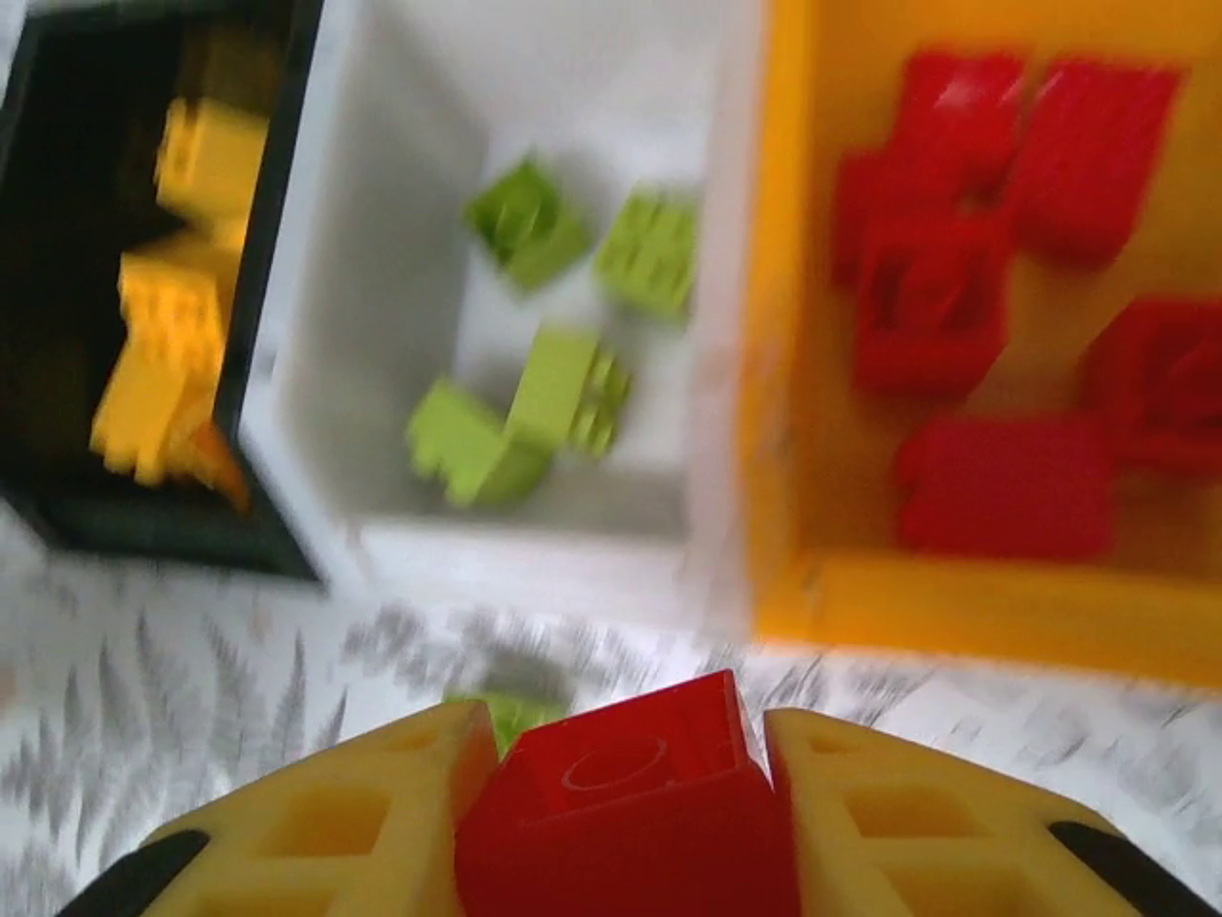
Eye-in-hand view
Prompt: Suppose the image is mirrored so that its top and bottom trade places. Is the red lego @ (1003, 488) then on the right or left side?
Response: right

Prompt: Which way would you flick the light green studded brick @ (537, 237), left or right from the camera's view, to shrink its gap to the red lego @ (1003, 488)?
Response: right

